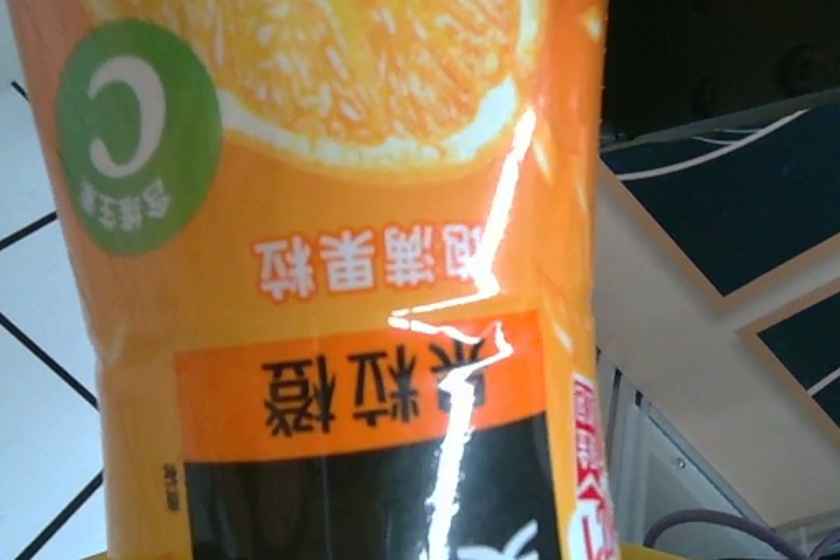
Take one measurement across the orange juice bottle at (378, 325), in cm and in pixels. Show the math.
Physical span ≈ 5.0 cm
Endpoints: (92, 337), (592, 317)
Span in the image = √((592 - 92)² + (337 - 317)²) = 500 px
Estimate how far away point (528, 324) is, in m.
0.059
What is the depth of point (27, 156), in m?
0.310
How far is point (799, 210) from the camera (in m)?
0.469
